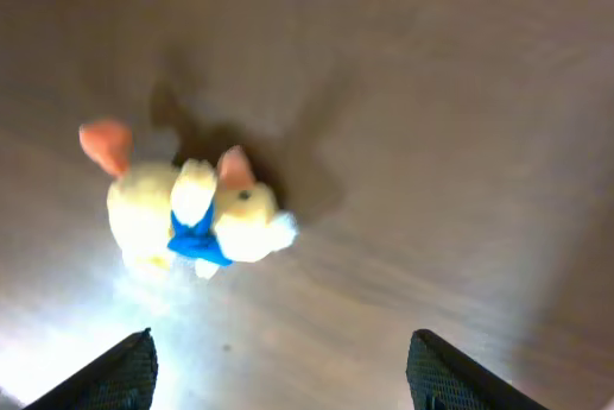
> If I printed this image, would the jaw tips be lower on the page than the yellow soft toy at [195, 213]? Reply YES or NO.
YES.
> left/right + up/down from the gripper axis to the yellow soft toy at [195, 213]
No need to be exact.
Move 5cm to the left and 2cm down.
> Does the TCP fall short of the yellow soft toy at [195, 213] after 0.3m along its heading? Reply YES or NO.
NO
